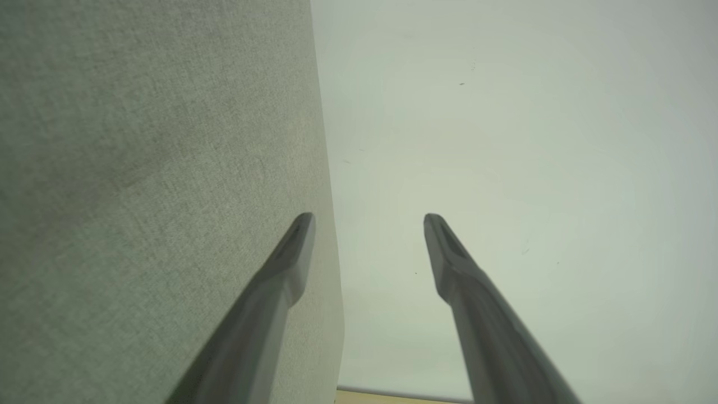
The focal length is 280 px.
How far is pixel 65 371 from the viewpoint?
0.093 meters

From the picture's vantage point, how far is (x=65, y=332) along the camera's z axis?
9.3cm

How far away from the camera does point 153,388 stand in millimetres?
131

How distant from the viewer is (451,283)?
0.257ft

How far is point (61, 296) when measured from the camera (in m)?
0.091

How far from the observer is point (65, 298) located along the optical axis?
9.2cm
